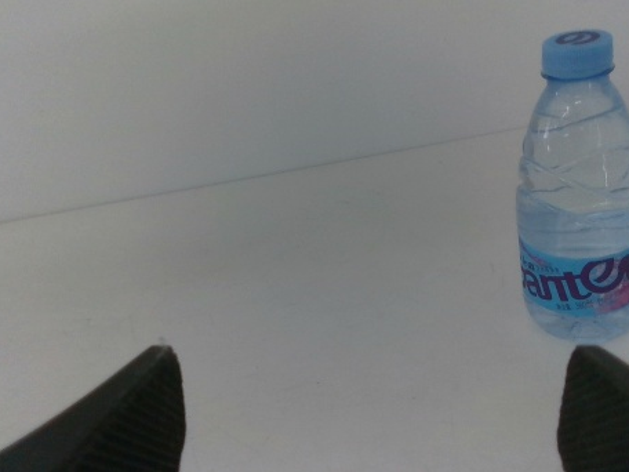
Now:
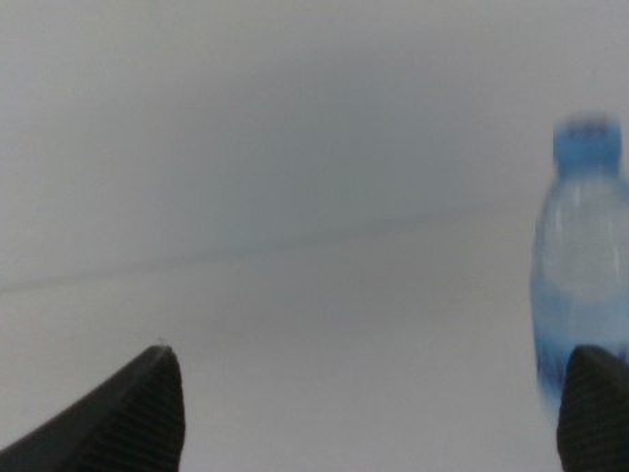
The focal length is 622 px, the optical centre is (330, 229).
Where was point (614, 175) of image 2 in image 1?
[604, 83]
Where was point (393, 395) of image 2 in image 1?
[381, 318]
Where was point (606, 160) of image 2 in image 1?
[596, 66]
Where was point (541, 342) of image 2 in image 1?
[527, 258]
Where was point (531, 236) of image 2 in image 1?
[520, 161]
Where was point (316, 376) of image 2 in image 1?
[305, 302]
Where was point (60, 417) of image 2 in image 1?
on the gripper
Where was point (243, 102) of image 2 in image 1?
[223, 27]
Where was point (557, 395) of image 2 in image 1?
[543, 311]
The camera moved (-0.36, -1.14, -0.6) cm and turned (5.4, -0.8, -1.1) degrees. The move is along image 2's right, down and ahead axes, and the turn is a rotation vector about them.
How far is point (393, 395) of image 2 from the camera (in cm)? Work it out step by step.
Match in image 1: (381, 318)
Lens distortion: small
Corrected for the turn = (381, 318) rotated by (-5.4, 0.8, 1.1) degrees = (388, 380)
Shift in y = 380 - 395 = -15 px
Pixels from centre = 380 - 229 = 151 px
Depth = (focal length * move down - pixels from centre * move ahead) / shift = (622 * (-1.14) - 151 * (-0.6)) / (-15) = (-709.08 - (-90.6)) / (-15) = -618.48 / (-15) = 41.2 cm
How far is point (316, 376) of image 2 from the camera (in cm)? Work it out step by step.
Match in image 1: (305, 302)
Lens distortion: small
Corrected for the turn = (305, 302) rotated by (-5.4, 0.8, 1.1) degrees = (311, 362)
Shift in y = 362 - 376 = -14 px
Pixels from centre = 362 - 229 = 133 px
Depth = (focal length * move down - pixels from centre * move ahead) / shift = (622 * (-1.14) - 133 * (-0.6)) / (-14) = (-709.08 - (-79.8)) / (-14) = -629.28 / (-14) = 44.9 cm
